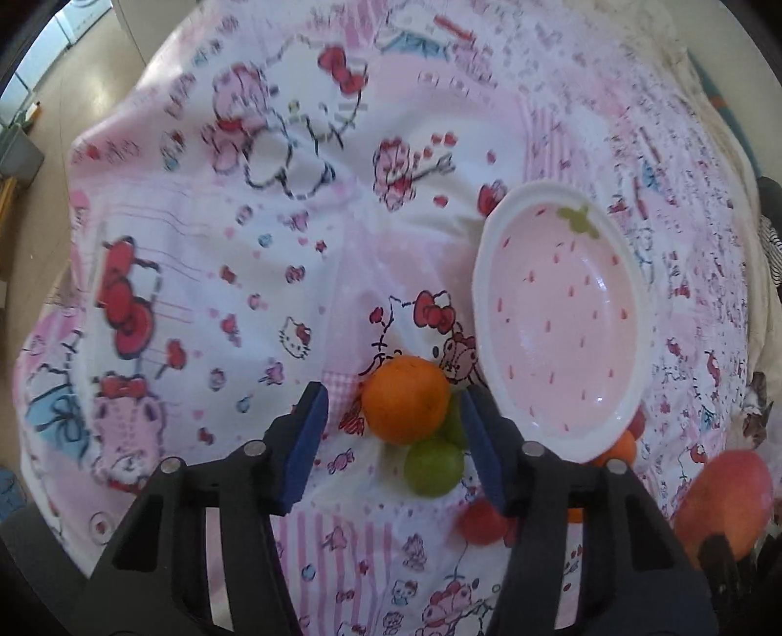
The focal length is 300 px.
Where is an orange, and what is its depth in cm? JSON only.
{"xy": [405, 396], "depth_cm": 13.1}
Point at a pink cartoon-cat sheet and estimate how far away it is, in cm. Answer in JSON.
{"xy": [281, 208], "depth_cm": 14.1}
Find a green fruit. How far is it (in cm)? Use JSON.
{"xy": [435, 462], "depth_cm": 13.1}
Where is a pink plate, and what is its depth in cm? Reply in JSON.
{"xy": [563, 332], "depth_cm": 19.8}
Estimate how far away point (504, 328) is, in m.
0.181
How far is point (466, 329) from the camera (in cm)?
16.3
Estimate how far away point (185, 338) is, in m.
0.116
